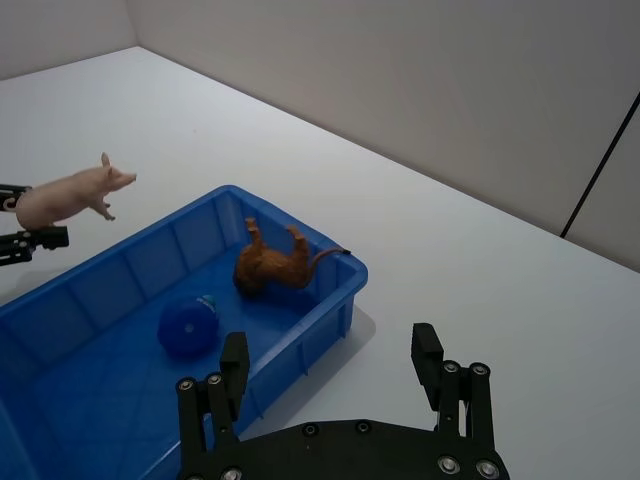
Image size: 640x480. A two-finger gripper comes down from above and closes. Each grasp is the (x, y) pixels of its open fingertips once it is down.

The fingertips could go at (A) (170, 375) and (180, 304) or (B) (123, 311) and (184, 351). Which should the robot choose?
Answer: A

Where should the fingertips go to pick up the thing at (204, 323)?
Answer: [[152, 340], [230, 330]]

